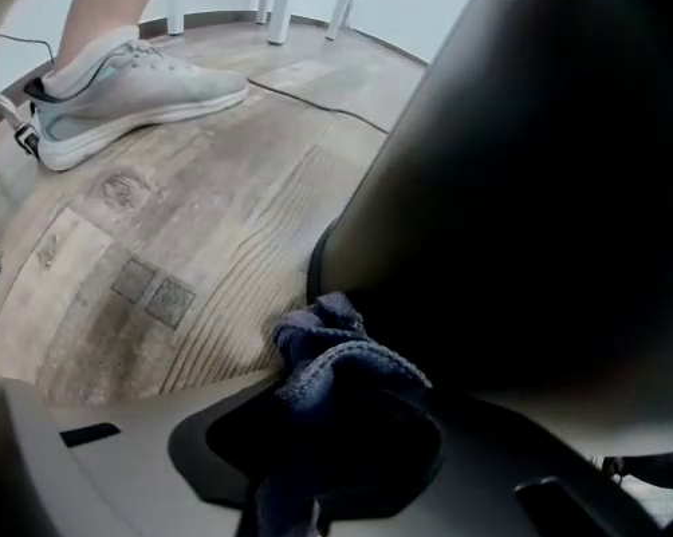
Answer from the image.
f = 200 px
the depth at the blue cloth at pixel (343, 367)? Give it in m. Answer: 0.087
Say which is nearer to the lens: the point at (145, 217) or the point at (145, 131). Answer: point at (145, 217)
Estimate how far from the lens the point at (284, 231) is. Give it in m. Answer: 0.174
